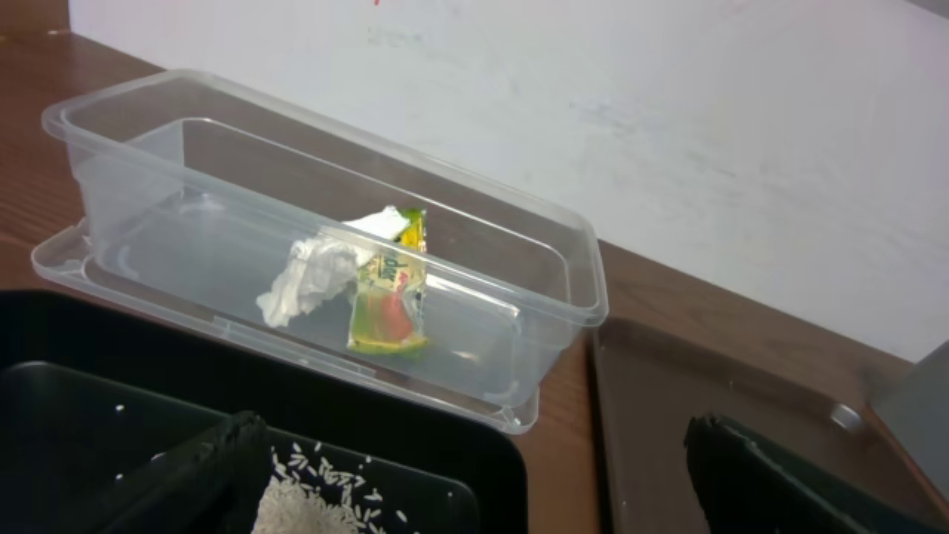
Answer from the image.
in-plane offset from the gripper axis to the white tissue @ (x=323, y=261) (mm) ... 84 left, then 41 down
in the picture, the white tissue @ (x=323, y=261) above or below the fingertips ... above
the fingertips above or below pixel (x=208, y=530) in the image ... above
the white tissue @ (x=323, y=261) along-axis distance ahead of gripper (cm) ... 16.7
